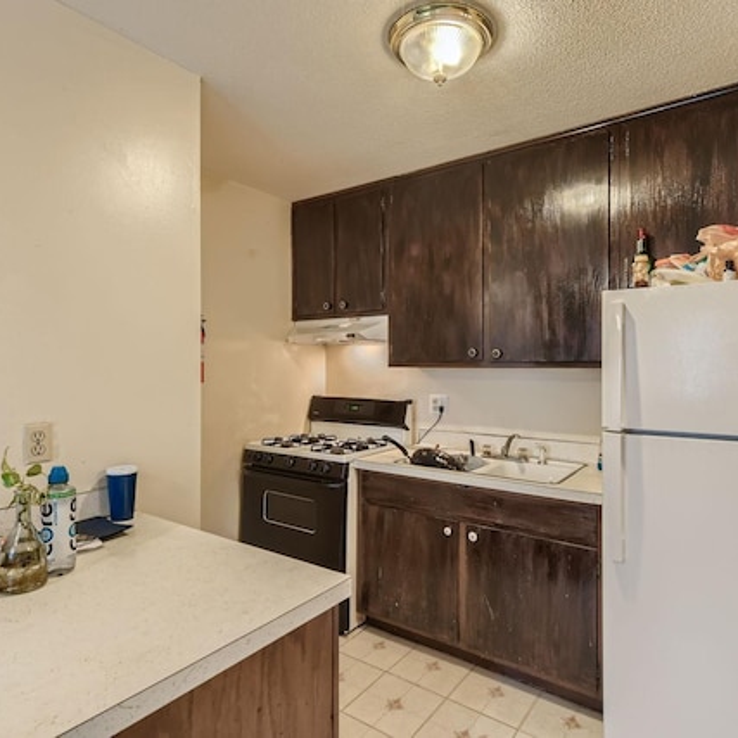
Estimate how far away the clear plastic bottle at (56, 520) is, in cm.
117.0
